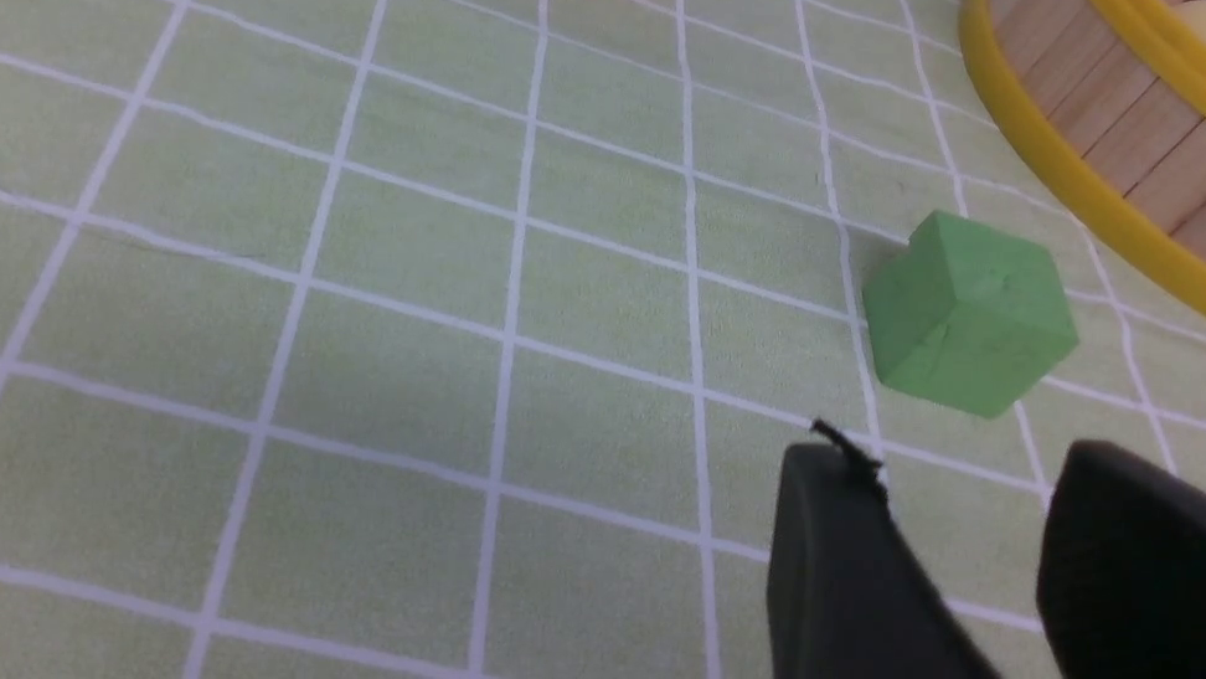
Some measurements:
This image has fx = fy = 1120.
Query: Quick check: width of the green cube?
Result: about 2.1 in
